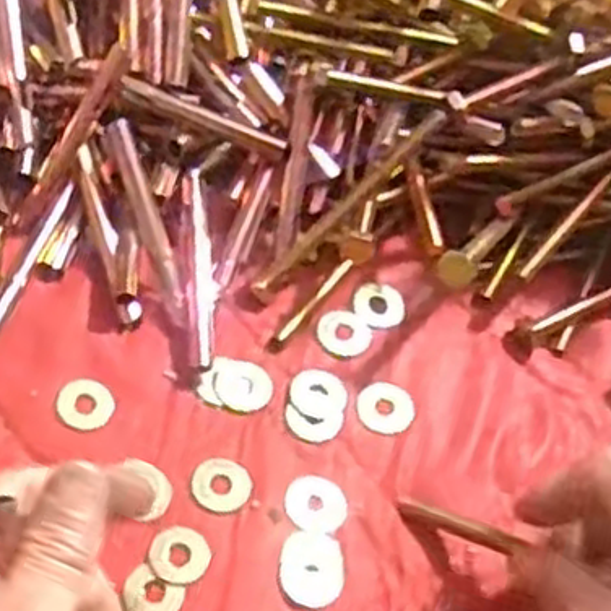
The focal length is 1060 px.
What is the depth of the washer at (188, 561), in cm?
38.4
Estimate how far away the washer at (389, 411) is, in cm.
42.3
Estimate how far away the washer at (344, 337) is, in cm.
44.3
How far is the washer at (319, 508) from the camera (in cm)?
39.9
